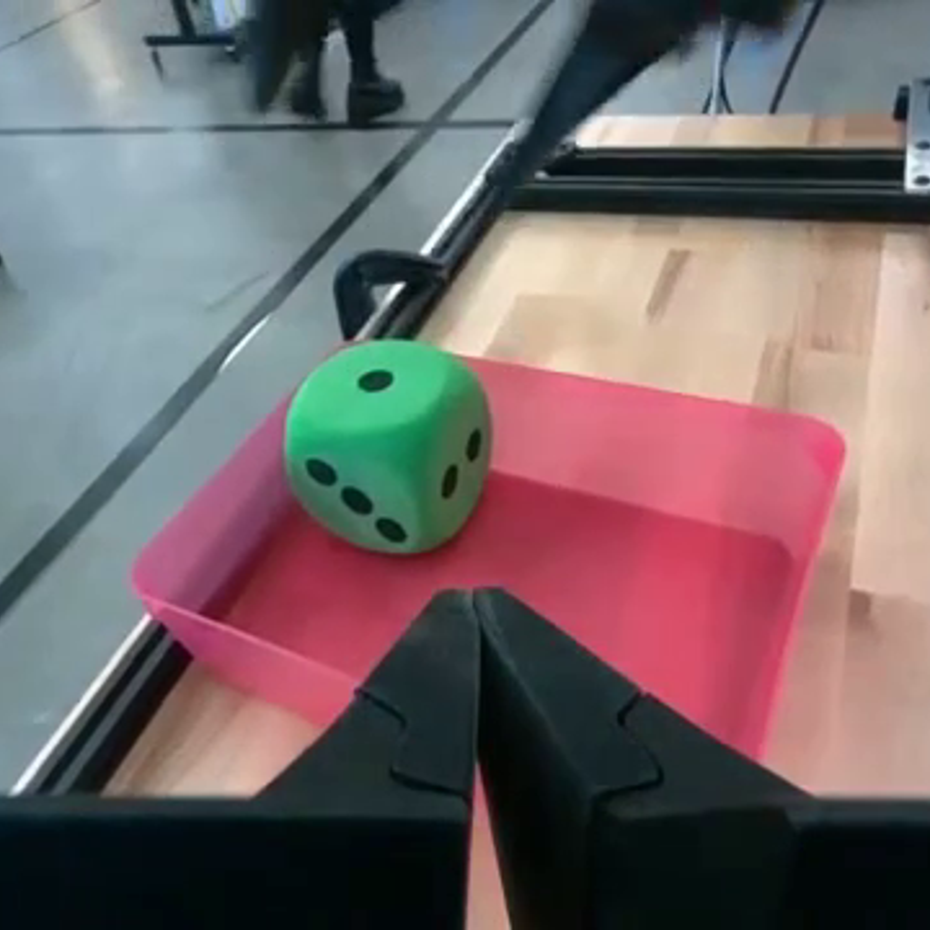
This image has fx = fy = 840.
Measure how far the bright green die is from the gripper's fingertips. 263 mm.
